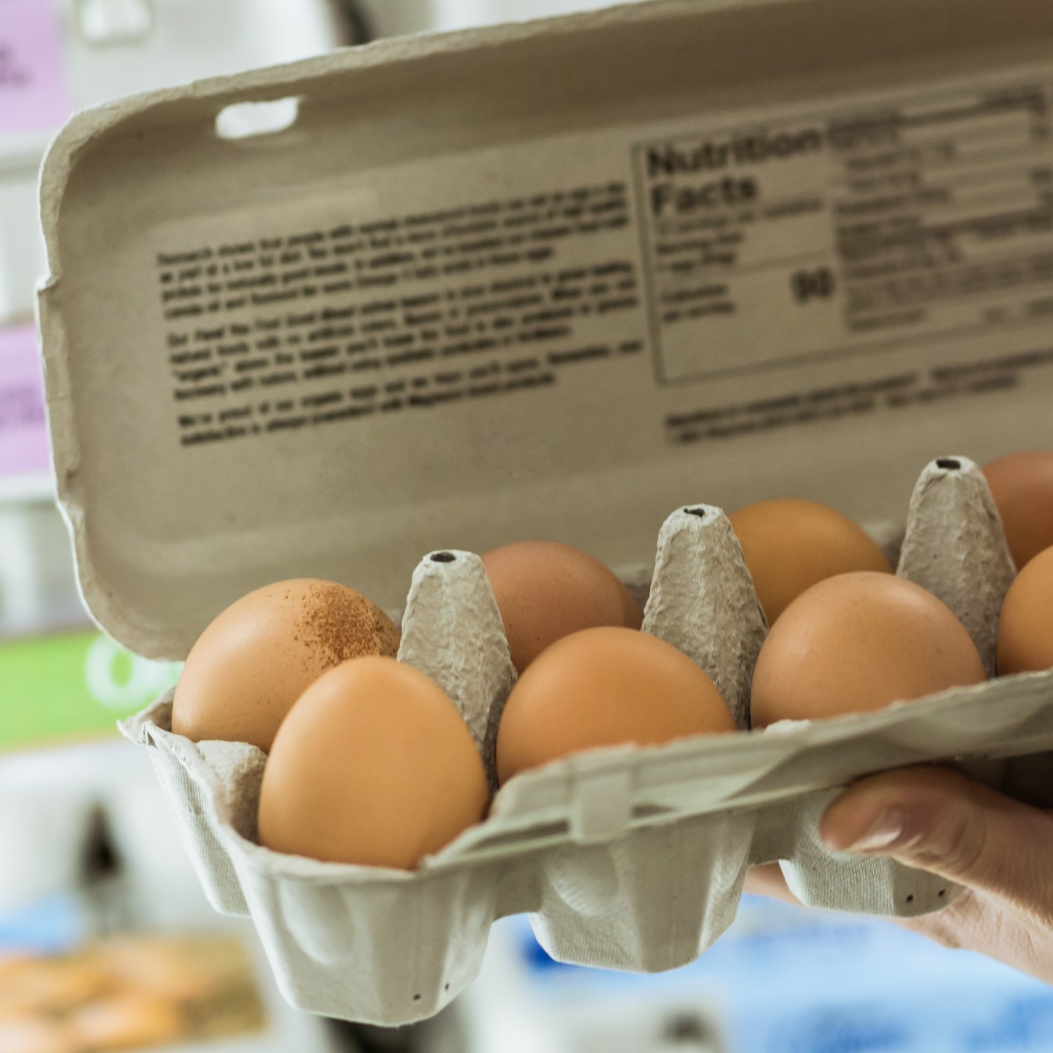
estimated depth of the brown egg at 605,700 ... 34.9 cm
